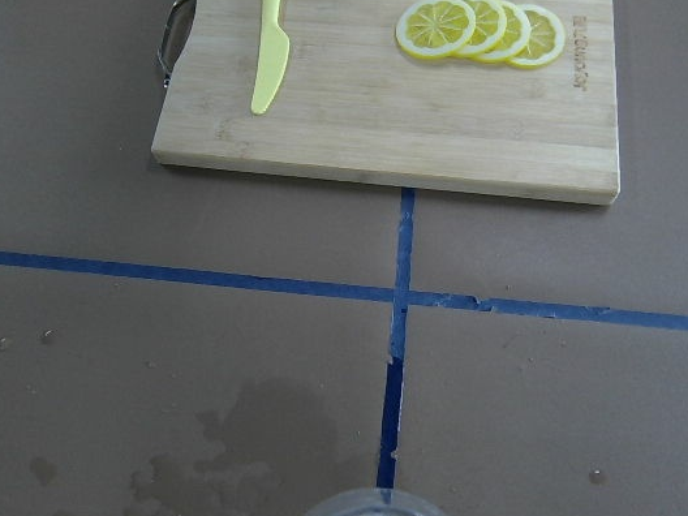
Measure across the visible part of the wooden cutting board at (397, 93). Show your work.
Physical span ≈ 33.0 cm
Opposite edges: (167, 93), (615, 93)
Apparent span = 615 - 167 = 448 px
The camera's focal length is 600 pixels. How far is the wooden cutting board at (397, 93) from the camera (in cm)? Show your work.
Depth = focal length · physical span / apparent span = 600 · 33.0 / 448 = 44.2 cm
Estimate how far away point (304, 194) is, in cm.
43.6
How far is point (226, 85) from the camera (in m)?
0.452
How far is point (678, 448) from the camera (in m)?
0.365
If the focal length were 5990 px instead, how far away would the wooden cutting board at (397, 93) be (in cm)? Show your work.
Depth = focal length · physical span / apparent span = 5990 · 33.0 / 448 = 441.2 cm
